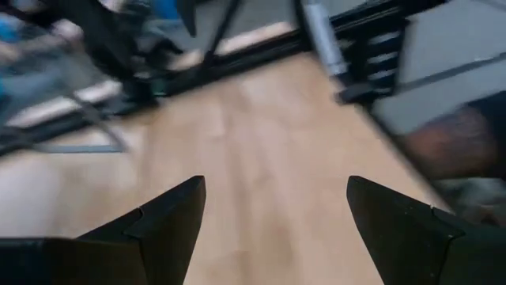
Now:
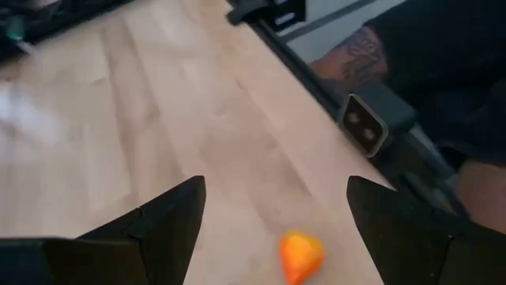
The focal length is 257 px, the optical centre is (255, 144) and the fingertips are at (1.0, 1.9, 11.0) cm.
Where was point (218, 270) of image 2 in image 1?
out of view
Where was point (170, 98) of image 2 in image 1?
[280, 166]
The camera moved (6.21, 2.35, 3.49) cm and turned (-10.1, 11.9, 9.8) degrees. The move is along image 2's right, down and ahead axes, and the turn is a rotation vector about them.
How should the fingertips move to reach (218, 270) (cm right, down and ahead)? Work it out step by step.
Match in image 1: out of view, so can't triangulate
Depth by eye ~ 19.7 cm
Right of the camera = (x - centre x) * depth / focal length = (218 - 255) * 19.7 / 257 = -2.8 cm
Down from the camera = (y - centre y) * depth / focal length = (270 - 144) * 19.7 / 257 = 9.7 cm
Offset = (right, down, depth) - fingertips = (-2.8, 9.7, 19.7) - (1.0, 1.9, 11.0) = (-3.8, 7.8, 8.7) cm
Between the fingers? no
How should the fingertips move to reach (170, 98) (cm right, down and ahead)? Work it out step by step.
Match in image 1: (280, 166)
Lens distortion: small
Without the rotation = (280, 166) rotated by (10.1, -11.9, -9.8) degrees = (226, 121)
Parallax in x = 226 - 170 = 56 px
Pixels from centre = 226 - 255 = -29 px
Depth = (focal length * move right - pixels from centre * move ahead) / parallax = (257 * 6.21 - (-29) * 3.49) / 56 = (1595.97 - (-101.21)) / 56 = 1697.18 / 56 = 30.3 cm
Right of the camera = (x - centre x) * depth / focal length = (170 - 255) * 30.3 / 257 = -10.0 cm
Down from the camera = (y - centre y) * depth / focal length = (98 - 144) * 30.3 / 257 = -5.4 cm
Offset = (right, down, depth) - fingertips = (-10.0, -5.4, 30.3) - (1.0, 1.9, 11.0) = (-11.0, -7.3, 19.3) cm
Between the fingers? no
